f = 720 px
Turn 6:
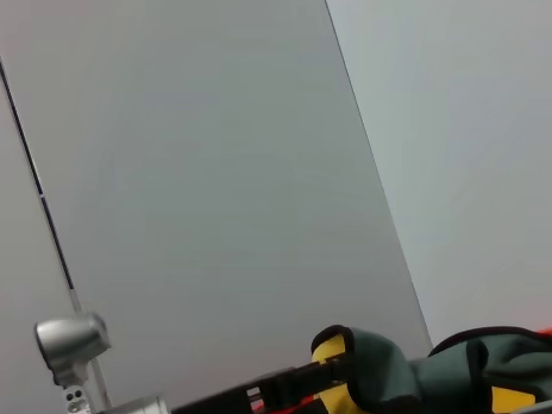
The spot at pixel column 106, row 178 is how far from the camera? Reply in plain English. From the viewpoint of this photo, the spot at pixel column 106, row 178 is 32.0 inches away.
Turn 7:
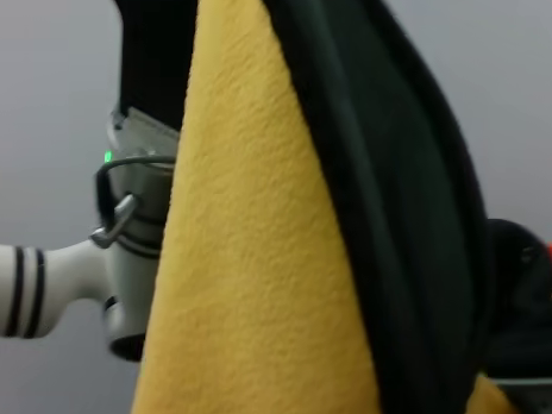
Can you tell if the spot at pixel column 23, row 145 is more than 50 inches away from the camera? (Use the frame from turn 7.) No.
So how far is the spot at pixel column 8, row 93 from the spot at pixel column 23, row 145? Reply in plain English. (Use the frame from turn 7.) Measured in 3D, the distance from the spot at pixel column 8, row 93 to the spot at pixel column 23, row 145 is 2.0 inches.
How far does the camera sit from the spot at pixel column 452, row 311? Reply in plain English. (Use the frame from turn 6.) The camera sees the spot at pixel column 452, row 311 at a depth of 33.0 inches.
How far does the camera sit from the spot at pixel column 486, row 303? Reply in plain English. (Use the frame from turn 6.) In camera coordinates, the spot at pixel column 486, row 303 has a depth of 30.9 inches.
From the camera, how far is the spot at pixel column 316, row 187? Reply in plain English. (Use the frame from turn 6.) The spot at pixel column 316, row 187 appears at a camera distance of 34.5 inches.
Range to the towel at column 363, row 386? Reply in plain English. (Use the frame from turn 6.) The camera is separated from the towel at column 363, row 386 by 22.7 inches.
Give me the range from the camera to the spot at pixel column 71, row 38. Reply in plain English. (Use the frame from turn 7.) The distance between the lens and the spot at pixel column 71, row 38 is 27.2 inches.
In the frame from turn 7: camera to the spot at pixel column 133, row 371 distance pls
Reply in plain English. Seen from the camera, the spot at pixel column 133, row 371 lies at a depth of 28.0 inches.
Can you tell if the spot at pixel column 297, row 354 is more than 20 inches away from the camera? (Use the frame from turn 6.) Yes.
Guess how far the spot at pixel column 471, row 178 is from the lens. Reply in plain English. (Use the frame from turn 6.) Along the camera's viewing axis, the spot at pixel column 471, row 178 is 30.0 inches out.
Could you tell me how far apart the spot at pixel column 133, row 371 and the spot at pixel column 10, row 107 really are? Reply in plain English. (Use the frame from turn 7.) A straight line from the spot at pixel column 133, row 371 to the spot at pixel column 10, row 107 would be 10.9 inches long.
